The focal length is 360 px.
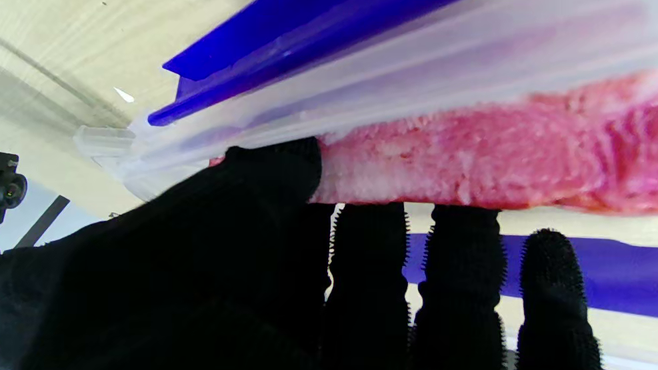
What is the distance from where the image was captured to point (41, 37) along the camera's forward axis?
20.2cm

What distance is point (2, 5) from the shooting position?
0.622 ft

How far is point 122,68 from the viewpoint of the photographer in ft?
0.66

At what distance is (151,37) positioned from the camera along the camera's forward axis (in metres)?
0.17

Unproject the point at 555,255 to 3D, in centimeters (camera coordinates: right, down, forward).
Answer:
(7.2, 2.2, 11.5)

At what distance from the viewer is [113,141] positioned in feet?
0.94

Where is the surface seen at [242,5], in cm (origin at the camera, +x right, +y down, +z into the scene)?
(-3.2, -6.6, 13.1)

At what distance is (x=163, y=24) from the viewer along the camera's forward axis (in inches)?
6.22

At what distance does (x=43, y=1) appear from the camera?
174mm

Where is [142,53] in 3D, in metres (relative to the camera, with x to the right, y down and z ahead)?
(-0.095, -0.067, 0.182)

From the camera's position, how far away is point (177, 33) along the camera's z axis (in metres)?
0.16

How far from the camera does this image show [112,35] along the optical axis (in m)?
0.18
